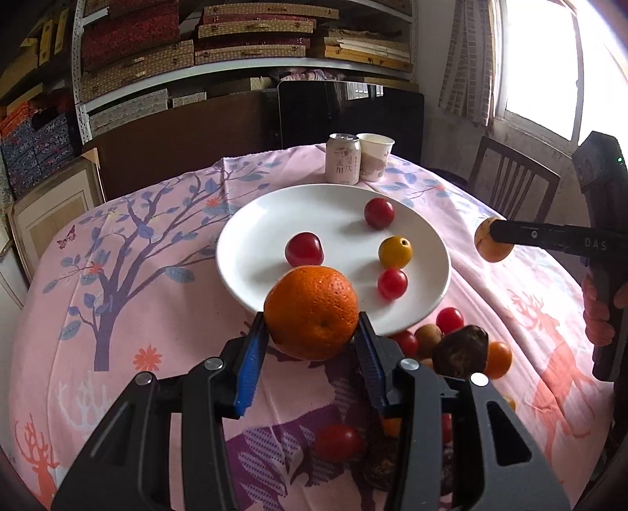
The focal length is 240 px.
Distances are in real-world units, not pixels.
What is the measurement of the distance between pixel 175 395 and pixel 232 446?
0.114 m

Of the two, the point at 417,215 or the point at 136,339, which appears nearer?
the point at 136,339

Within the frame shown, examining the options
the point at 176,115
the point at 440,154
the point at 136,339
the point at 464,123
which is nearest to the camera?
the point at 136,339

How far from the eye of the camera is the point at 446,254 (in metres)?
0.240

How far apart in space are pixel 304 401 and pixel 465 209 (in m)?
0.403

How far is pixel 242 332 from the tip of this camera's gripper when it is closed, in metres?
0.099

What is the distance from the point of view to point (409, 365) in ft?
0.248

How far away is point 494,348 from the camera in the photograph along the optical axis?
0.155m

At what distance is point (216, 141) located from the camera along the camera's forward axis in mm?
946

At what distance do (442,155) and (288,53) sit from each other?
45.42 inches

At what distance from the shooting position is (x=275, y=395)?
16.5 cm

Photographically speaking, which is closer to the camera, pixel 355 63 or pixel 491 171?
pixel 491 171

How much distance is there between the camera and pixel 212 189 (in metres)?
0.416

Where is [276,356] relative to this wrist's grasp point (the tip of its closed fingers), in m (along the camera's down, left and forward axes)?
(0.047, 0.029, 0.060)

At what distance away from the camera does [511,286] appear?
0.246 m

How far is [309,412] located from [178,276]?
20.6cm

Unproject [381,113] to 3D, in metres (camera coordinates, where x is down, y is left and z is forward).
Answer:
(-0.815, -0.399, 1.140)

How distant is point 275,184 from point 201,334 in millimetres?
311

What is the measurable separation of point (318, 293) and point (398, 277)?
0.458ft

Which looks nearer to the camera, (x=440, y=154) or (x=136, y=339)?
(x=136, y=339)

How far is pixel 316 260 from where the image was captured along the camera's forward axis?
24.2 centimetres

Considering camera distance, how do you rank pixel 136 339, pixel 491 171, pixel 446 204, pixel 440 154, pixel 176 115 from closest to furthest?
1. pixel 136 339
2. pixel 446 204
3. pixel 491 171
4. pixel 176 115
5. pixel 440 154

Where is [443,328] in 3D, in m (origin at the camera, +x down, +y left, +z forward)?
(0.064, -0.124, 0.194)

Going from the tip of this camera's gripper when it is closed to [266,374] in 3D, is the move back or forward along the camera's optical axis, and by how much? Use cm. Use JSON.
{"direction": "forward", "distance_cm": 4.7}

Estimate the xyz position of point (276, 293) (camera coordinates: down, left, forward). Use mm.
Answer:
(15, 15, 107)

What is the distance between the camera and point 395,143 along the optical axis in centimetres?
129.0

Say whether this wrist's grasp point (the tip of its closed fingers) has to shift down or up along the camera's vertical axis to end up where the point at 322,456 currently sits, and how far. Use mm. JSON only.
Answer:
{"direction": "down", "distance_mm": 94}
